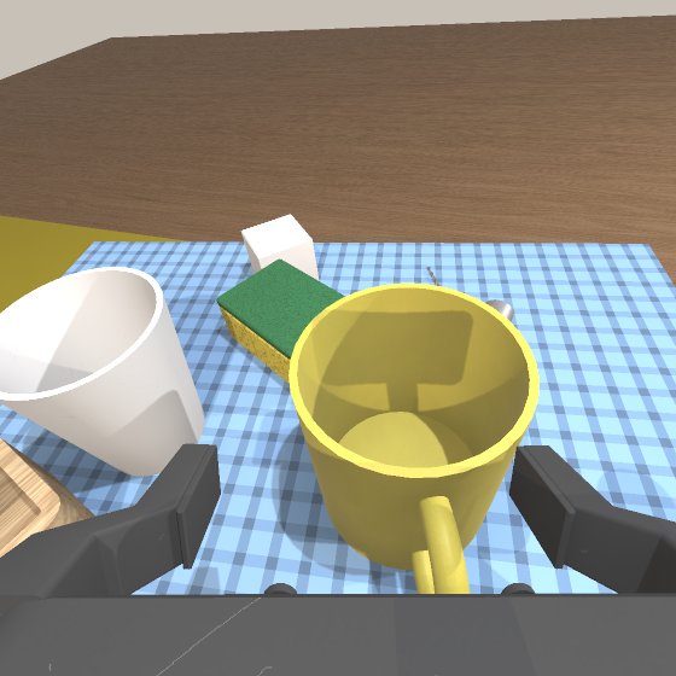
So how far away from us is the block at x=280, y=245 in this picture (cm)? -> 30.2 centimeters
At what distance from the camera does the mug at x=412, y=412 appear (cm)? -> 24.0 centimeters
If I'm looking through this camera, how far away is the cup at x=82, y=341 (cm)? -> 22.6 centimeters
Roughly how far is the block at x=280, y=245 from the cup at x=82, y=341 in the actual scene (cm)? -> 14.3 centimeters
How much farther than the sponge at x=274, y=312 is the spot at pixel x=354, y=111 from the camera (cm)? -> 211.8 centimeters
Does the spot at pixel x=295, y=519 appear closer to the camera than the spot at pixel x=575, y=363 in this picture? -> yes
